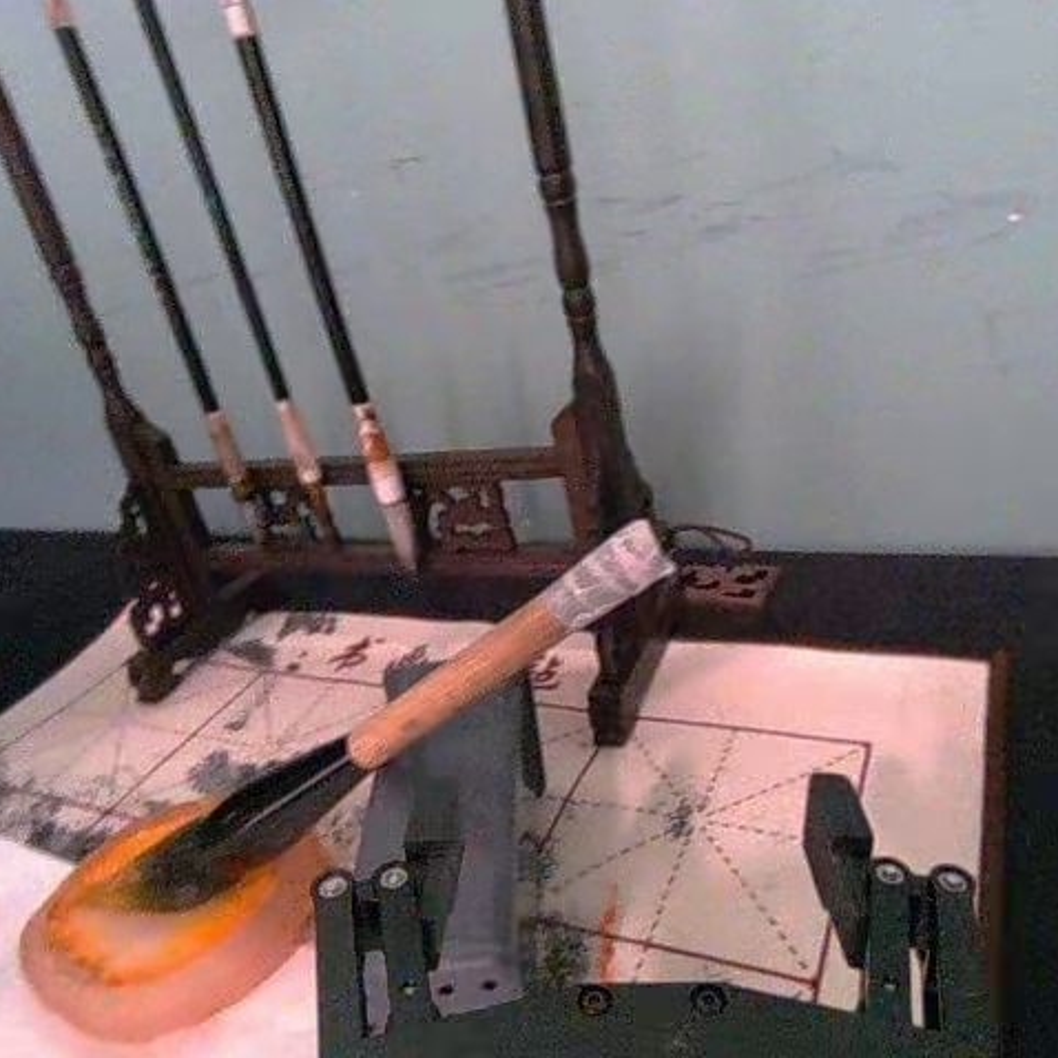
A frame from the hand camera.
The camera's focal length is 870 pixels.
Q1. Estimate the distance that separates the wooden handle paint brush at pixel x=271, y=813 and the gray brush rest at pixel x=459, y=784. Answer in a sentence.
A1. The wooden handle paint brush at pixel x=271, y=813 and the gray brush rest at pixel x=459, y=784 sit about 64 mm from each other.

